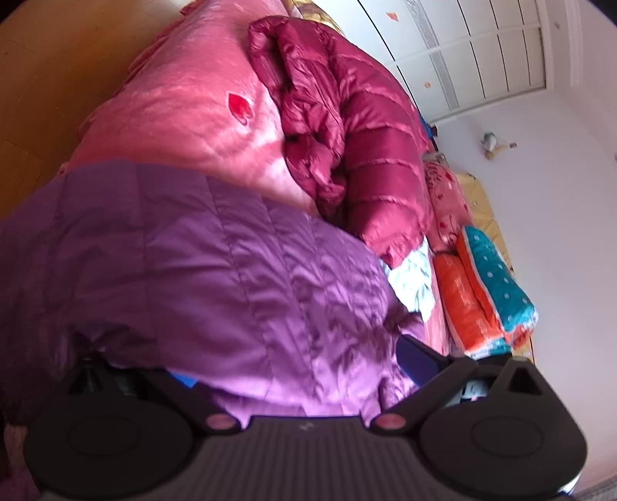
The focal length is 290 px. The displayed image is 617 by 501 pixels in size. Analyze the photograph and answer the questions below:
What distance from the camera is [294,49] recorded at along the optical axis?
24.3cm

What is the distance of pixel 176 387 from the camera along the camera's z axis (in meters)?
0.073

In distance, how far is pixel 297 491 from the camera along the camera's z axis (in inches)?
1.65

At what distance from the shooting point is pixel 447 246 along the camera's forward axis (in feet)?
4.821

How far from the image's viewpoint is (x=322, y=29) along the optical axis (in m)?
0.279

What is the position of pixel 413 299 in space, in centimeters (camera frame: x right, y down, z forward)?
(20.4, 5.5, 51.2)

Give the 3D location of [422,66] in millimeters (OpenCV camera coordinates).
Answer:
(958, -1665, 1757)

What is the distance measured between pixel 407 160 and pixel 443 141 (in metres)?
2.432

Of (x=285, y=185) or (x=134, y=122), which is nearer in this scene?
(x=134, y=122)

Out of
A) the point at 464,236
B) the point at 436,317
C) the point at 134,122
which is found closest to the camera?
the point at 134,122

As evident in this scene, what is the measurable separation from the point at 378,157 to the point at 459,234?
53.04 inches

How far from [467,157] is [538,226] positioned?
863mm

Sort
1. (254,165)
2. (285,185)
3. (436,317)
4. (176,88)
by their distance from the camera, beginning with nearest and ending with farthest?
(176,88)
(254,165)
(285,185)
(436,317)

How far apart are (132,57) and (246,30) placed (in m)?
0.641

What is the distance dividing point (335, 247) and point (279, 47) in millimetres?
233

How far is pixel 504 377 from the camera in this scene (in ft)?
0.226

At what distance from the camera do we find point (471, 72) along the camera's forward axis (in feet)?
5.681

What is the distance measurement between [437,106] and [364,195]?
2567 millimetres

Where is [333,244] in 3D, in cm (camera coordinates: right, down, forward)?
(2.6, -2.3, 25.6)

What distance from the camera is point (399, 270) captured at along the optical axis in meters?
0.493

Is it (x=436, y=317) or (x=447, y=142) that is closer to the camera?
(x=436, y=317)

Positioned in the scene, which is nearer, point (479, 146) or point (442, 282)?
point (442, 282)

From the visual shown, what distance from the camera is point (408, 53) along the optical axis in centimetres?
166.2
